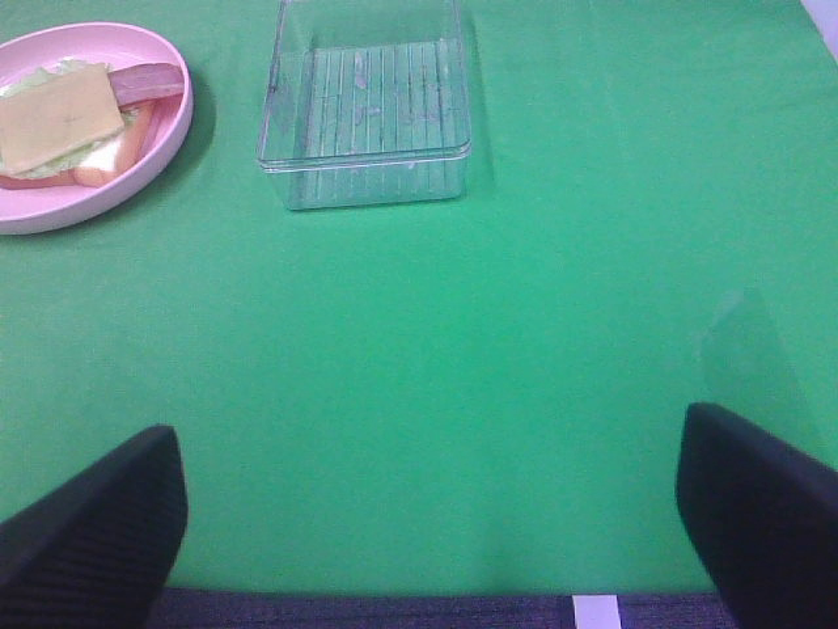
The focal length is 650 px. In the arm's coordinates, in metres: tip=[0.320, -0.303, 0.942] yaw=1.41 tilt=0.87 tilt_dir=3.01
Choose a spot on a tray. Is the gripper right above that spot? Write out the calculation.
Tray: pixel (367, 184)
Where the gripper would land: (420, 579)
Error right in the image ~ -0.033 m
Error up in the image ~ 0.234 m
Image right, in the arm's axes = (cos(yaw), sin(yaw)) = (cos(1.41), sin(1.41)) = (0.160, 0.987)
Image up, in the arm's axes = (-sin(yaw), cos(yaw)) = (-0.987, 0.160)
Move = error right * image right + error up * image up = -0.033 * (0.160, 0.987) + 0.234 * (-0.987, 0.160) = (-0.236, 0.005) m
Target = tip + move = (0.320, -0.303) + (-0.236, 0.005) = (0.084, -0.298) m
Length of the move = sqrt((-0.236)**2 + 0.005**2) = 0.236 m
Lined up (within 0.02 m)? 0.236 >= 0.02, so no
